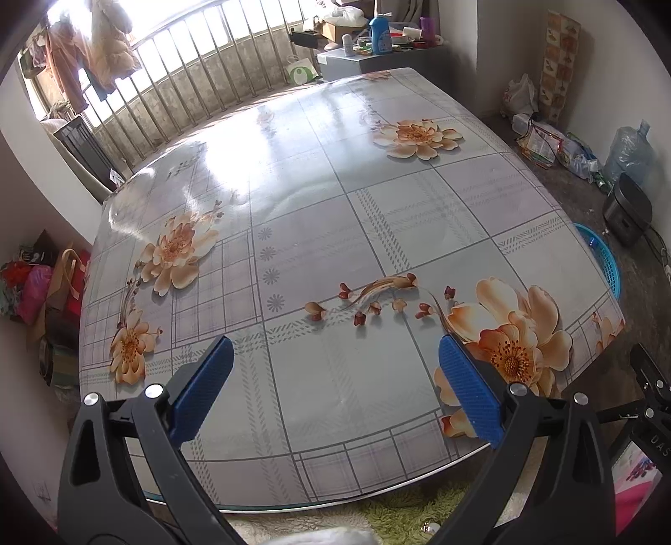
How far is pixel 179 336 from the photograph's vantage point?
19.2 cm

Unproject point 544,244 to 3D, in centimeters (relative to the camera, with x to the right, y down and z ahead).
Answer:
(18.4, -2.0, 17.4)

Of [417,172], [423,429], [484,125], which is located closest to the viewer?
[423,429]

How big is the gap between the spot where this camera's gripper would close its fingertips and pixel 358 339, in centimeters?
4.2

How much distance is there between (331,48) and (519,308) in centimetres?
167.5

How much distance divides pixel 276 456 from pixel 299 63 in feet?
7.936

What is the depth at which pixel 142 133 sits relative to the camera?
5.152 feet

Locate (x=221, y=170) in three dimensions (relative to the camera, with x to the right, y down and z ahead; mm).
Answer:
(-160, -133, 314)

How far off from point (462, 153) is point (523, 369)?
0.234 m

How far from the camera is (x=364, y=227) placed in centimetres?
21.7

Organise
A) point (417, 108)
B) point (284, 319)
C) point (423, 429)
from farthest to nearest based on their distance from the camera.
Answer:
1. point (417, 108)
2. point (284, 319)
3. point (423, 429)

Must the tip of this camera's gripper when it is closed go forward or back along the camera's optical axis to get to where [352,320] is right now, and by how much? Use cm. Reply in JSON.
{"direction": "forward", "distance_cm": 4.5}

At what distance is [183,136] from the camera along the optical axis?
1704 millimetres

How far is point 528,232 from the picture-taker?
0.183 m

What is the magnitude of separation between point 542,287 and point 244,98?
2.435m

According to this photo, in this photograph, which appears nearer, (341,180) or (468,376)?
(468,376)

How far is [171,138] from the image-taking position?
1.762 m

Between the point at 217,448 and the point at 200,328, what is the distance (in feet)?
0.334

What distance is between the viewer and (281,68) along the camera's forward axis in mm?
1713

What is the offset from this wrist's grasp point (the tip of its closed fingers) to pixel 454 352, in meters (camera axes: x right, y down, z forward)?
(0.048, 0.000, -0.037)

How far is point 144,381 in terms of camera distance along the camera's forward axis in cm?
17.3

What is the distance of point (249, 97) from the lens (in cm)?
181.8

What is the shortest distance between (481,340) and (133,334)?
31.6cm

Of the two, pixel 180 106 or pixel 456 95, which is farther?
pixel 180 106

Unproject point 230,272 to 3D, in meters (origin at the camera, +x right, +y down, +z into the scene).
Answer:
(-0.096, 0.005, 0.218)

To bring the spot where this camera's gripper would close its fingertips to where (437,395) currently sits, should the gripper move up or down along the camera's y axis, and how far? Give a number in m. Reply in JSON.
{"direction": "down", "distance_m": 0.044}
